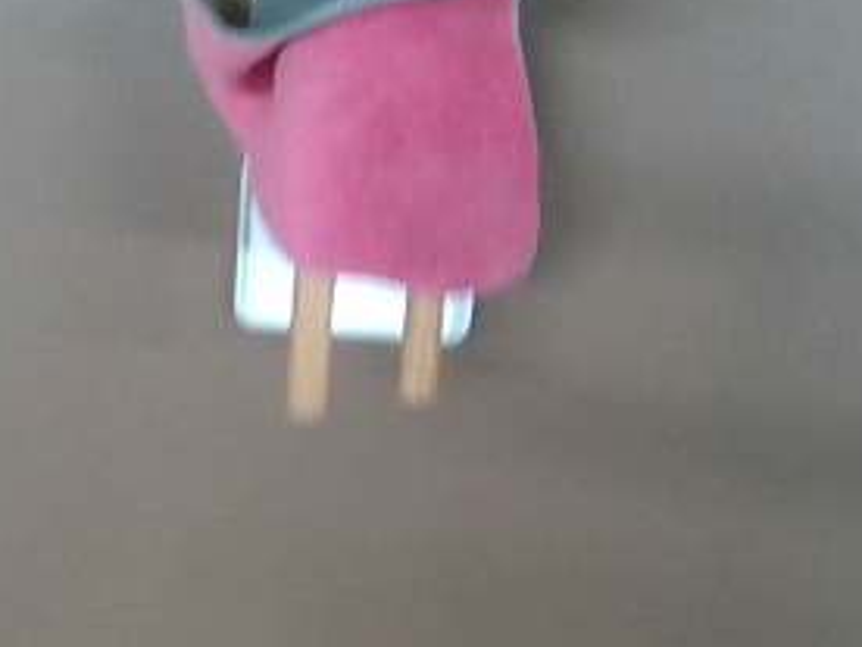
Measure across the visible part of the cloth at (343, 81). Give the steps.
Physical size: about 12.3 cm
Edges: (195, 64), (529, 103)
Size in the image = sqrt((529 - 195)^2 + (103 - 64)^2) = 336 px
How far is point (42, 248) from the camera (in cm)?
54.6
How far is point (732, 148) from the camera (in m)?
0.522
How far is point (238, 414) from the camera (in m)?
0.562
